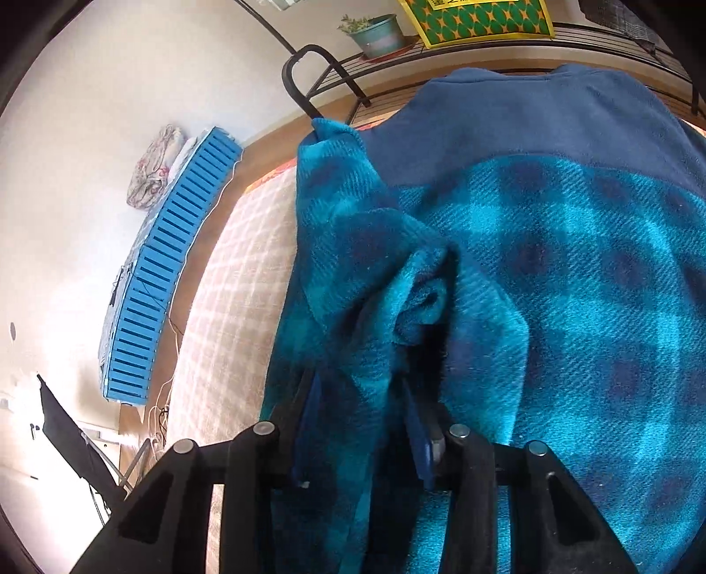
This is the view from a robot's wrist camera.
Which of the jacket at (573, 264) and the blue slatted panel at (163, 274) is the camera farther from?
The blue slatted panel
Which of the spot at (317, 182) and the spot at (239, 311) is the camera farther from?
The spot at (239, 311)
Which of the navy shoulder yoke at (507, 123) and the spot at (550, 381) is the camera farther from?
The navy shoulder yoke at (507, 123)
Which of the spot at (523, 168) and the spot at (190, 371) is the camera farther from?
The spot at (190, 371)
Which of the spot at (230, 326) and the spot at (454, 99) is the camera farther from?
The spot at (230, 326)
How far do you reckon the jacket at (573, 264) is from the blue slatted panel at (163, 274)?
169.3 centimetres
